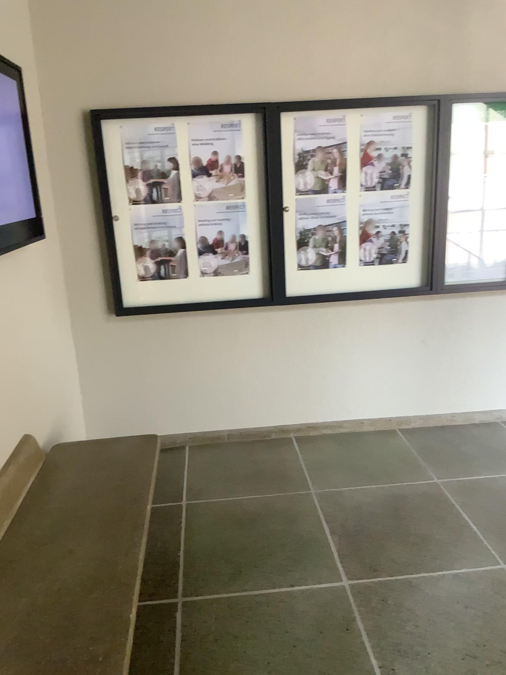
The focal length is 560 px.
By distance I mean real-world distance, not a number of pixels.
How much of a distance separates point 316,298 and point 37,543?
6.87ft

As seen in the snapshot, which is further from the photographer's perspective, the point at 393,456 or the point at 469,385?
the point at 469,385

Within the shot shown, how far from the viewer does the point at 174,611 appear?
2.17m

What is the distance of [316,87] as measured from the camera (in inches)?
122

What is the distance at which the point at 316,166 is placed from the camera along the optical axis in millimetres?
3205

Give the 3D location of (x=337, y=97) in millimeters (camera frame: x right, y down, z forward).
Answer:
(473, -1287, 3113)

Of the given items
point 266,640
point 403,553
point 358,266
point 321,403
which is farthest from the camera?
point 321,403

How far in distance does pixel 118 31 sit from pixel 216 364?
1.91 meters

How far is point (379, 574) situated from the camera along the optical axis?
91.4 inches

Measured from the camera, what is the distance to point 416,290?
11.3 feet

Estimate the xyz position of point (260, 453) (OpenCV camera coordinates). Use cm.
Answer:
(5, 75, 341)

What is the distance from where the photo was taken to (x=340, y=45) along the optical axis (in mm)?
3047

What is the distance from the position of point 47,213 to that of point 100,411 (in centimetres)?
122

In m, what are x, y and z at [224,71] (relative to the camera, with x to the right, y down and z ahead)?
(-0.15, -1.39, 3.03)

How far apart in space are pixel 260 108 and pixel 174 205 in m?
0.72

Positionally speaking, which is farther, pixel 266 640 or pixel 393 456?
pixel 393 456

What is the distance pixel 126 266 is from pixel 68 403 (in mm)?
839

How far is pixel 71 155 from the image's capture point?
3.07 meters

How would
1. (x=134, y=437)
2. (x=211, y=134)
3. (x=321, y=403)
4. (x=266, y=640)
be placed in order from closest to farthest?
(x=266, y=640) < (x=134, y=437) < (x=211, y=134) < (x=321, y=403)

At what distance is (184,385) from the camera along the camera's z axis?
3.49 metres

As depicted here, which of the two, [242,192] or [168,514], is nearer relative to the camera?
[168,514]

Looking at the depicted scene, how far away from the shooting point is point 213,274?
3.32 metres

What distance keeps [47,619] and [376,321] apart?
2.51 m
